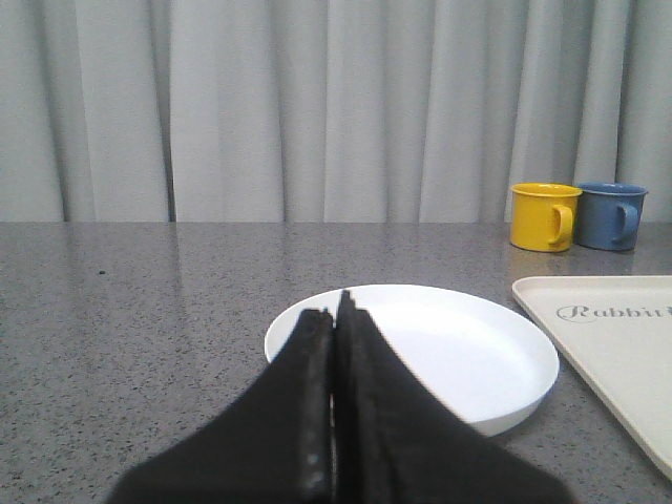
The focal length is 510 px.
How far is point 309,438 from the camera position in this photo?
0.067 meters

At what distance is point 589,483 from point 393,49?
560 millimetres

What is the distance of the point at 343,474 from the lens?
0.090 m

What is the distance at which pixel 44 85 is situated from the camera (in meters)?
0.672

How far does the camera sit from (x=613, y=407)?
288 mm

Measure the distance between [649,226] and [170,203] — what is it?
0.665 meters

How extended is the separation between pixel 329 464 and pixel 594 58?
0.734m

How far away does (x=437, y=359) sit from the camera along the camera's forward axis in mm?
355

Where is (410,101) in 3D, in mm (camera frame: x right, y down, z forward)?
(98, -171, 690)

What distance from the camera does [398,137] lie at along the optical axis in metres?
0.705

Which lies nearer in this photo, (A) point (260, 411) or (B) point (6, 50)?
(A) point (260, 411)

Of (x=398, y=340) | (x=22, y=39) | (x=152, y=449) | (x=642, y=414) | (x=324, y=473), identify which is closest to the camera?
(x=324, y=473)

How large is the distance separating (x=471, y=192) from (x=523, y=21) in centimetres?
22.8

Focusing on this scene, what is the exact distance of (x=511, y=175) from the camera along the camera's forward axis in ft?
2.342

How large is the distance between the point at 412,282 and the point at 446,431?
0.436 meters

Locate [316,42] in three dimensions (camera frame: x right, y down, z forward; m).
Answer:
(-0.026, -0.242, 0.670)

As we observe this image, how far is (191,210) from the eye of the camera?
718mm

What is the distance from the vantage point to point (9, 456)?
261mm

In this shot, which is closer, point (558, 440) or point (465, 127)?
point (558, 440)

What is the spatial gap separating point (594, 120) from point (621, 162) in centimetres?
8.6

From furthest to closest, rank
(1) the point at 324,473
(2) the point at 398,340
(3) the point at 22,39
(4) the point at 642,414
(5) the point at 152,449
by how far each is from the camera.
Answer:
(3) the point at 22,39 → (2) the point at 398,340 → (4) the point at 642,414 → (5) the point at 152,449 → (1) the point at 324,473

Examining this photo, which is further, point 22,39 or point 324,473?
point 22,39

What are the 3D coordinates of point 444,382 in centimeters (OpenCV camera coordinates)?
(6.8, 9.7, 32.7)
